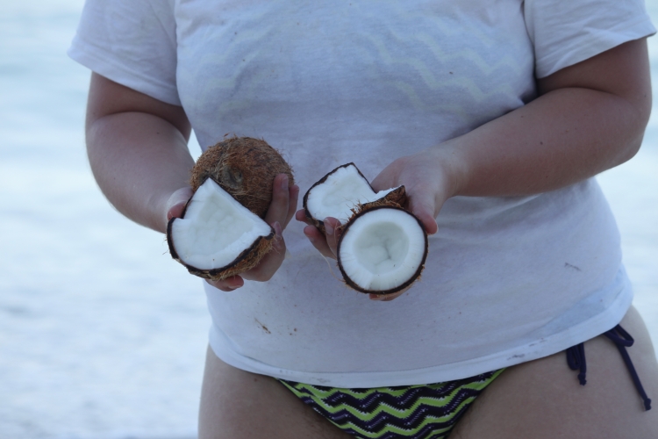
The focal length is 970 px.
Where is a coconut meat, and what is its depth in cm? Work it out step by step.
Pixel: (215, 228)
Opposite edges: (174, 244), (254, 214)
Span in pixels = sqrt((254 - 174)**2 + (244 - 214)**2) = 85 px
Real span ~ 9.0 cm
Distance = focal length * real span / span in pixels = 970 * 9.0 / 85 = 102.7 cm
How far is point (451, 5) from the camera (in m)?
1.005
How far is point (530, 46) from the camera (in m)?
1.046
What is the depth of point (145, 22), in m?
1.128
